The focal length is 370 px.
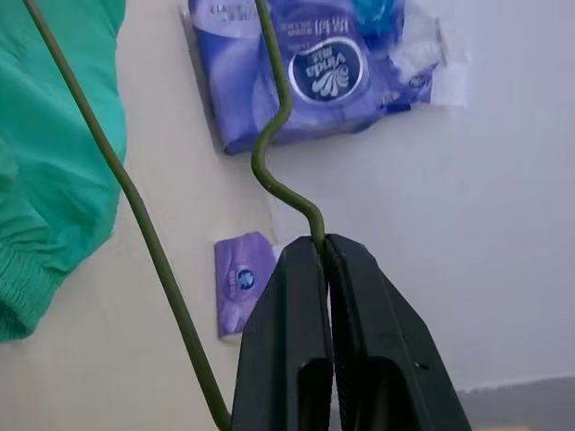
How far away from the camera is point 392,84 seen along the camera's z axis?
0.627 m

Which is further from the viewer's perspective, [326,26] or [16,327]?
[326,26]

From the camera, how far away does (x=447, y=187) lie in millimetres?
658

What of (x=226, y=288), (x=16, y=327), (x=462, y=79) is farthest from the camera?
(x=462, y=79)

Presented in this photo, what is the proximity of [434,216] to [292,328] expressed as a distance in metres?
0.662

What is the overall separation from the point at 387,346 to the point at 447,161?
658 mm

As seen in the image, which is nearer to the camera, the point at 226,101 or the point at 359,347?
the point at 359,347

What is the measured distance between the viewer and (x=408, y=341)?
64mm

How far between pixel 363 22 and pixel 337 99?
6.66 inches

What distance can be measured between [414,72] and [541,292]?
1.499ft

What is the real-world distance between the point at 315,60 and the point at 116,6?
12.24 inches

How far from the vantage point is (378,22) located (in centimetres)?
60.8

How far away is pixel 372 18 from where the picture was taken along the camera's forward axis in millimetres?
609

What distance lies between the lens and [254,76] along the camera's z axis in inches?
20.98

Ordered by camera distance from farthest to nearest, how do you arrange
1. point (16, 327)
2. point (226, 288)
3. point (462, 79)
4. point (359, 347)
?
point (462, 79), point (226, 288), point (16, 327), point (359, 347)

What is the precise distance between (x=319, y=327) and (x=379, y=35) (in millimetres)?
656

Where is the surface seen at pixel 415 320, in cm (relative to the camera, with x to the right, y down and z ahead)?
(2.4, 2.0, 6.9)

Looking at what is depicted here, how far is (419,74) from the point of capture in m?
0.624

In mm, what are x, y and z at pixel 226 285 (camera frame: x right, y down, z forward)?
(-72, 84, 433)

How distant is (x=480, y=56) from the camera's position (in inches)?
24.35

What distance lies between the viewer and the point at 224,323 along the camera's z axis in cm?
41.3

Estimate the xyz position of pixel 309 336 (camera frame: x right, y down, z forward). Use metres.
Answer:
(0.004, 0.021, 0.062)

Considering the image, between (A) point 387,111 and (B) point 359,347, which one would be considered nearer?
(B) point 359,347
